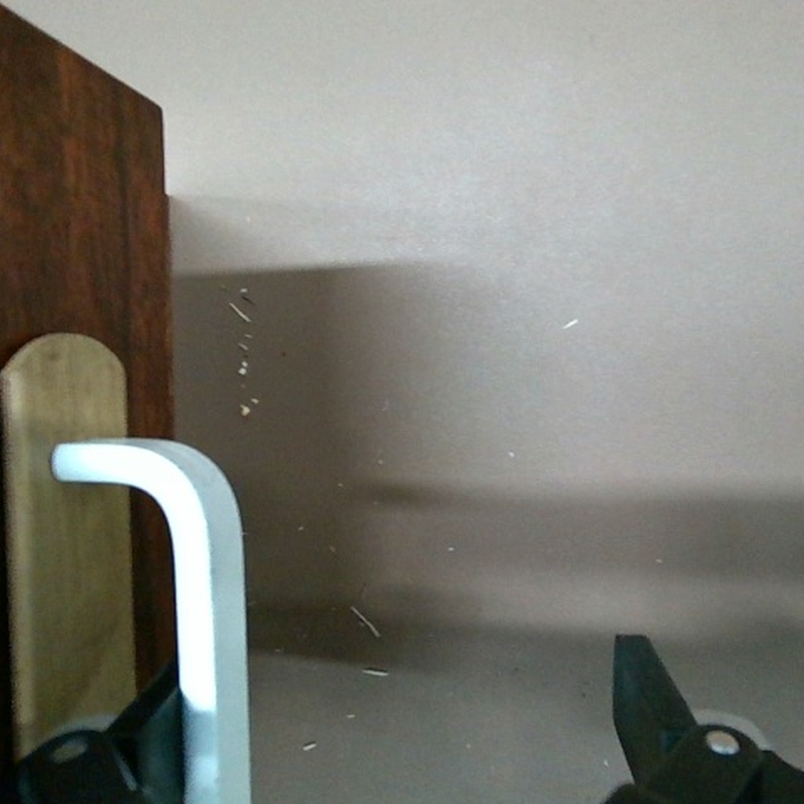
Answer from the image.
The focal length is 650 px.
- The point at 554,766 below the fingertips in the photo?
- Yes.
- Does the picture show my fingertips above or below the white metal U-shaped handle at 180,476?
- The fingertips appear below the white metal U-shaped handle at 180,476 in the picture.
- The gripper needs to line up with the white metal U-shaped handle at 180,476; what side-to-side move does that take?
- I'd say 0.043 m to the left.
